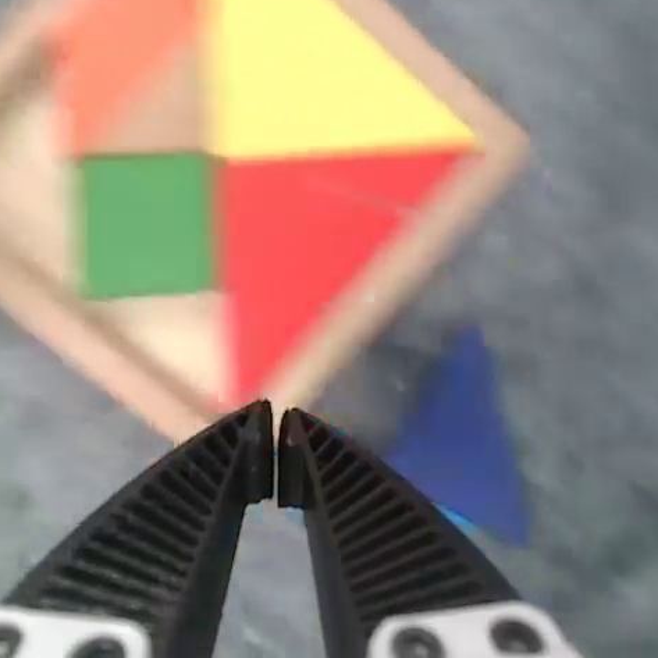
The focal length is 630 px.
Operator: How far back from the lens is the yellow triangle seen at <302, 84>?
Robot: roughly 163 mm
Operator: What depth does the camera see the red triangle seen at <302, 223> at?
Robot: roughly 164 mm
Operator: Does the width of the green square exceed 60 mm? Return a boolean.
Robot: false
